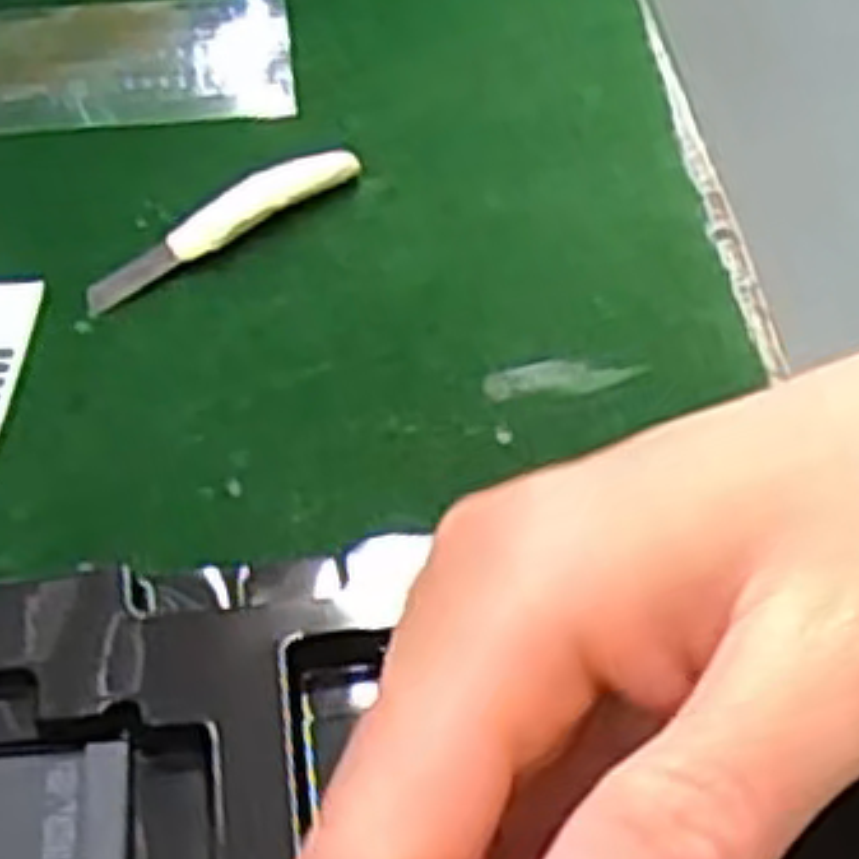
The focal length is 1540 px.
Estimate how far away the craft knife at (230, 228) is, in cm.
43.0
